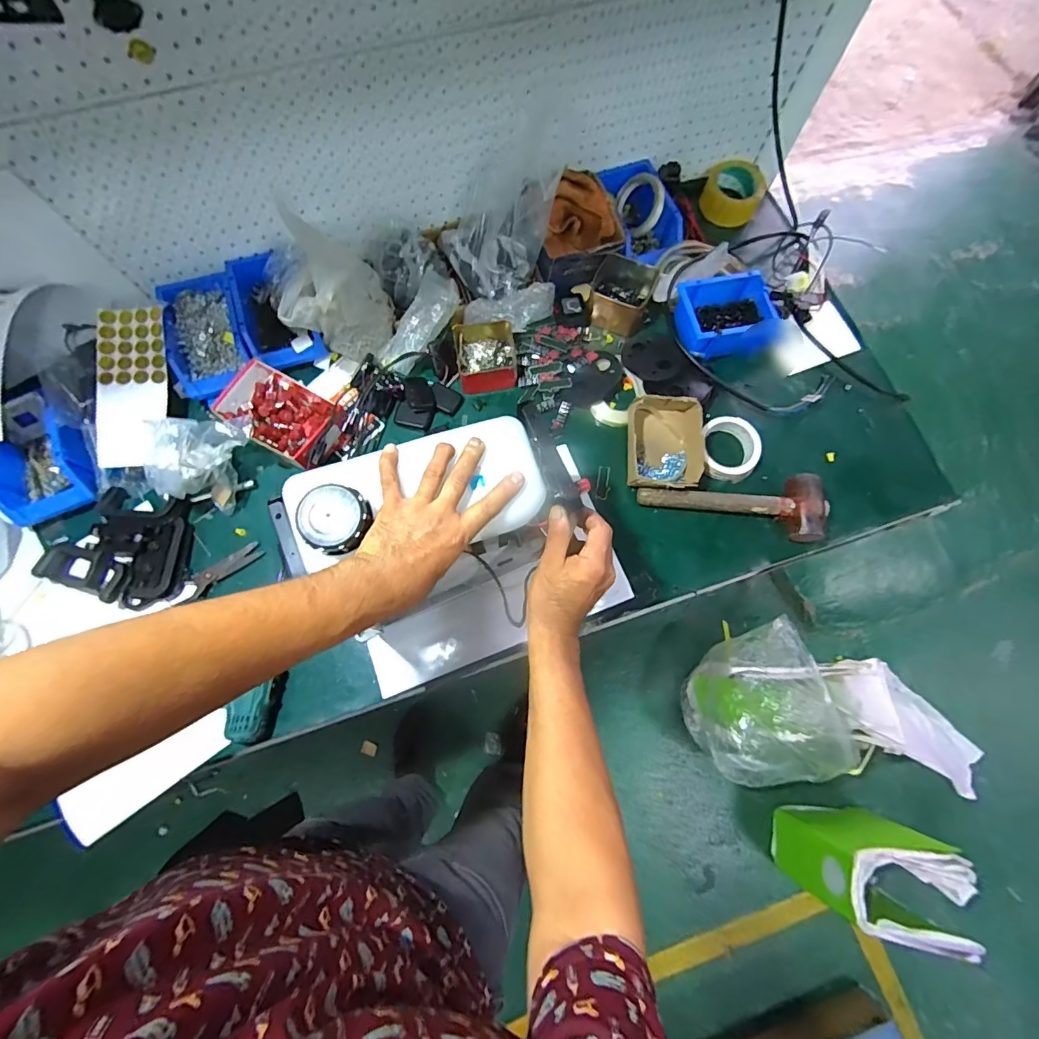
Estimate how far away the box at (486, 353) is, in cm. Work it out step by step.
Endpoints: (486, 322), (486, 393)
Physical span ~ 12.0 cm
Apparent span = 393 - 322 = 71 px
Focal length ~ 470 px
Distance = focal length * physical span / apparent span = 470 * 12.0 / 71 = 79.4 cm
